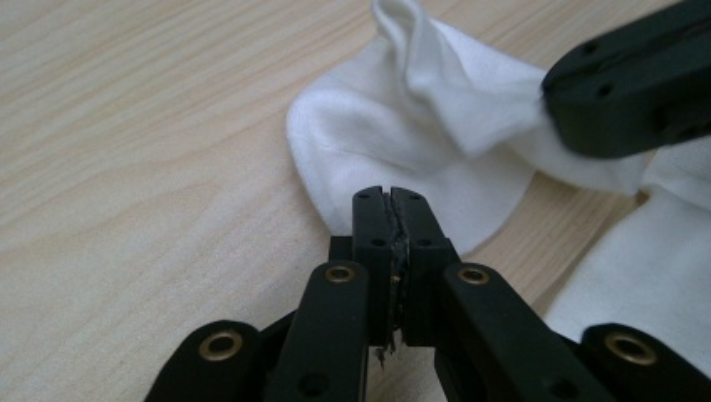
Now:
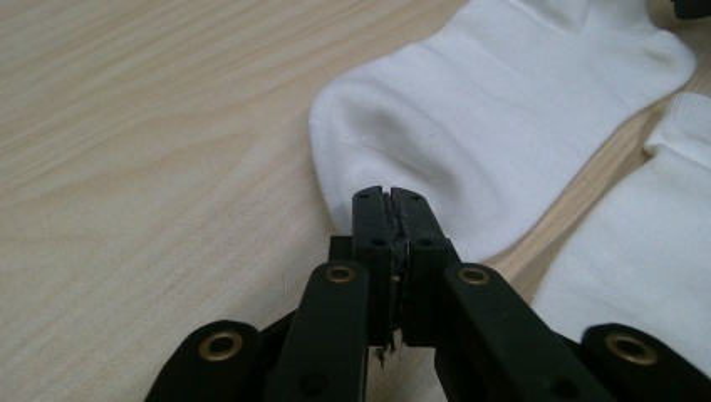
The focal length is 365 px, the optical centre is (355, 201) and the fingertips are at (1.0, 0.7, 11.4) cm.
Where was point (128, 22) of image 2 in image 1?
[87, 61]
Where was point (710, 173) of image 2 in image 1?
[709, 215]
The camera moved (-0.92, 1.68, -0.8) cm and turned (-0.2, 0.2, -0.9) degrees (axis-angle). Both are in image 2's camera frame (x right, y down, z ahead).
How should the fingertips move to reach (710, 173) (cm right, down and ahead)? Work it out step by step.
Same point in image 1: (709, 215)
Lens distortion: small
Without the rotation = (709, 215) rotated by (0.2, -0.2, 0.9) degrees = (706, 219)
Parallax in y = 219 - 173 = 46 px
Pixels from centre = 219 - 201 = 18 px
Depth = (focal length × move down - pixels from centre × move ahead) / parallax = (365 × 1.68 - 18 × (-0.8)) / 46 = (613.2 - (-14.4)) / 46 = 627.6 / 46 = 13.6 cm
Right of the camera = (x - centre x) × depth / focal length = (710 - 355) × 13.6 / 365 = 13.2 cm
Down from the camera = (y - centre y) × depth / focal length = (173 - 201) × 13.6 / 365 = -1.0 cm
From the fingertips = (right, down, depth) - fingertips = (13.2, -1.0, 13.6) - (1.0, 0.7, 11.4) = (12.2, -1.7, 2.2) cm
Between the fingers? no
